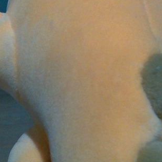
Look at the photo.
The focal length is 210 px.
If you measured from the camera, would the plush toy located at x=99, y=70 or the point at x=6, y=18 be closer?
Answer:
The plush toy located at x=99, y=70, I think.
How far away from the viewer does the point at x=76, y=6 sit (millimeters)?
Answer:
80 mm, roughly.
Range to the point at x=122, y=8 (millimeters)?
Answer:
Estimated at 80 mm.
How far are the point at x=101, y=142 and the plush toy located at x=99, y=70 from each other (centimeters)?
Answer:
~2.2 cm
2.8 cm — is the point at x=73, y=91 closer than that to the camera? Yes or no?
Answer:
no
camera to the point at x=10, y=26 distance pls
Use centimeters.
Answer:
Looks like 9.9 cm.
